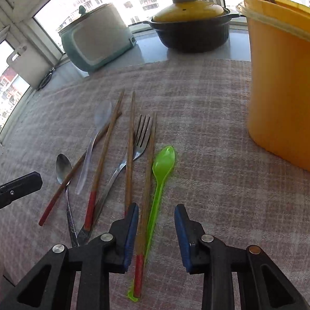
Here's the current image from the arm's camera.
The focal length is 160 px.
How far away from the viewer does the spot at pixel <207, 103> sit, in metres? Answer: 0.194 metres
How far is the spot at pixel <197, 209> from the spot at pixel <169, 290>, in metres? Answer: 0.087 metres
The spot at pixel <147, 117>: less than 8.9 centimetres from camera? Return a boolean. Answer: false
